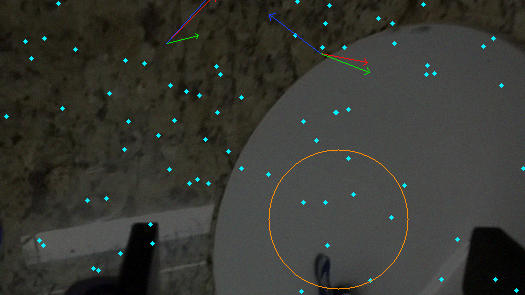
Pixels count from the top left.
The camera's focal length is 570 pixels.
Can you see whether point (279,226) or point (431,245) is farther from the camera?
Point (431,245) is farther.
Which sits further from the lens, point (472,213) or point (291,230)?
Point (472,213) is the more distant one.
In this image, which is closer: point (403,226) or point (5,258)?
That's point (5,258).
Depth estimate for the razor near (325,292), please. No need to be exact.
About 45 centimeters.
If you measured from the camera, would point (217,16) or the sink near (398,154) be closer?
Point (217,16), it seems.
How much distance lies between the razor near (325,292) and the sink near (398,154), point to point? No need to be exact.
Somewhere around 13 centimeters.
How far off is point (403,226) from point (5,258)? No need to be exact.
Best guess: 32 centimeters.
